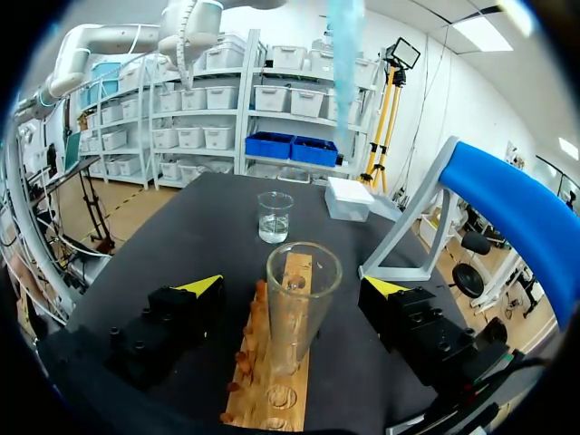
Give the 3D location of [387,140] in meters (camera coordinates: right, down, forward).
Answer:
(0.958, -0.726, 1.697)

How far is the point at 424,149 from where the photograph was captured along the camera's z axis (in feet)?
6.708

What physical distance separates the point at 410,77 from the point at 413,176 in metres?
1.355

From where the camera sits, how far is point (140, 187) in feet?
6.605

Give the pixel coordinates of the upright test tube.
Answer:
[303,303]

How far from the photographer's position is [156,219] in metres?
0.368

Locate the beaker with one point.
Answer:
[275,216]

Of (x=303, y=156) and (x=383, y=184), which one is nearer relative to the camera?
(x=303, y=156)

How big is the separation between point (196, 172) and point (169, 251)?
1.781 meters

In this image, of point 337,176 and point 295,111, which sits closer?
point 295,111

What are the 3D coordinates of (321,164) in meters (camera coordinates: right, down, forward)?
(0.247, -0.427, 1.677)

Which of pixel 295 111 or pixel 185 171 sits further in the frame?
pixel 185 171

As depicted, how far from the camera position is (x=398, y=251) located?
0.386 metres

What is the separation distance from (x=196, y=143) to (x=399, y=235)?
6.589 ft

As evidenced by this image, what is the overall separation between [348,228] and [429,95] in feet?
8.387

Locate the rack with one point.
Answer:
[271,386]

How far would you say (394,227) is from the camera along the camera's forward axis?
27.1cm

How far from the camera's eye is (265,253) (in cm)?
34.3

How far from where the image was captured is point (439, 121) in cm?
181.5

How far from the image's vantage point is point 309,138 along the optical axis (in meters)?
2.074
